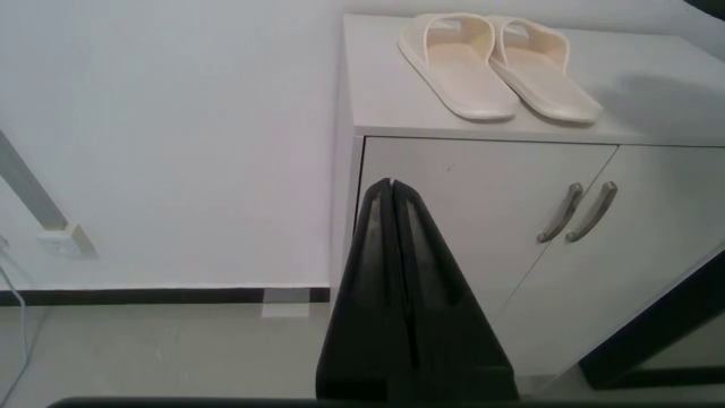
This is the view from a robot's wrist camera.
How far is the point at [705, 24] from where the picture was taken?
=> 0.473 meters
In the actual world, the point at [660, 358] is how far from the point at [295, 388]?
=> 0.655 meters
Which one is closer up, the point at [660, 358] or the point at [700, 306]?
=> the point at [700, 306]
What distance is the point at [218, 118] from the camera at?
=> 0.487 meters
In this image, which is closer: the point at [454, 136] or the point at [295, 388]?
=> the point at [454, 136]
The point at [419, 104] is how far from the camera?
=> 0.272 meters
